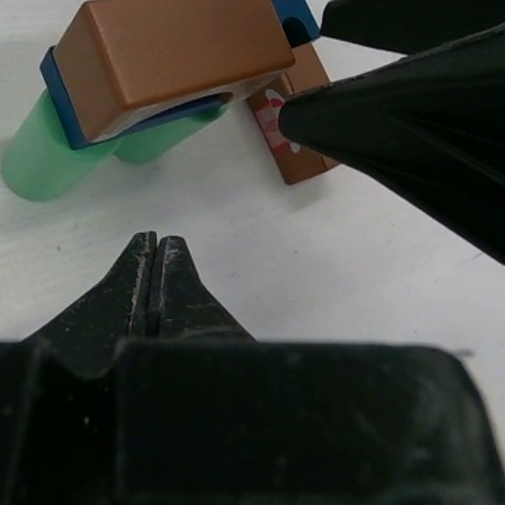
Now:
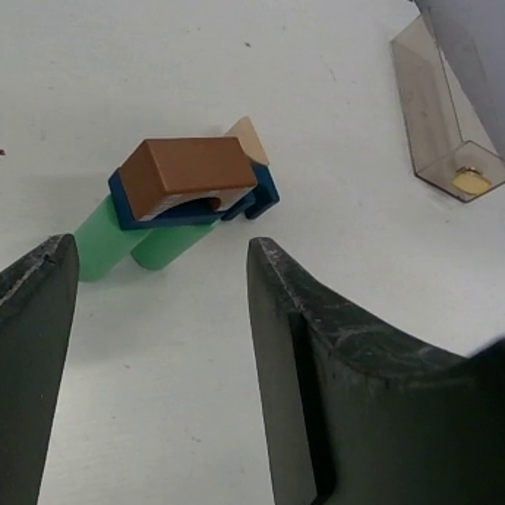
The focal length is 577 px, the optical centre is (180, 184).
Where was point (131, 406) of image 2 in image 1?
hidden
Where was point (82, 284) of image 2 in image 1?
[42, 206]
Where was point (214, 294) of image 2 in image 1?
[230, 182]
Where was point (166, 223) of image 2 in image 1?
[142, 128]
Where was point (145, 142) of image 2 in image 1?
[87, 8]
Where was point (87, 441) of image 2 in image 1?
hidden
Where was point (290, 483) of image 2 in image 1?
on the gripper
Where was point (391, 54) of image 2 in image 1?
out of view
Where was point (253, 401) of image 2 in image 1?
[290, 316]
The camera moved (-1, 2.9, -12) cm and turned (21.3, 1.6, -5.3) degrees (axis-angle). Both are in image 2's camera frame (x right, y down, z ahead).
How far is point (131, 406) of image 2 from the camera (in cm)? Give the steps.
Match in image 1: hidden, so can't triangulate
Depth: about 31.1 cm
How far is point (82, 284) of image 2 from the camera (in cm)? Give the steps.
Match in image 1: (42, 206)
Lens distortion: small
Corrected for the turn = (42, 206) rotated by (-21.3, -1.6, 5.3) degrees = (0, 420)
Shift in y = 420 - 284 = 136 px
Pixels from centre = 420 - 184 = 236 px
Depth = (focal length * move down - pixels from centre * move ahead) / shift = (577 * 2.9 - 236 * (-12)) / 136 = (1673.3 - (-2832)) / 136 = 4505.3 / 136 = 33.1 cm
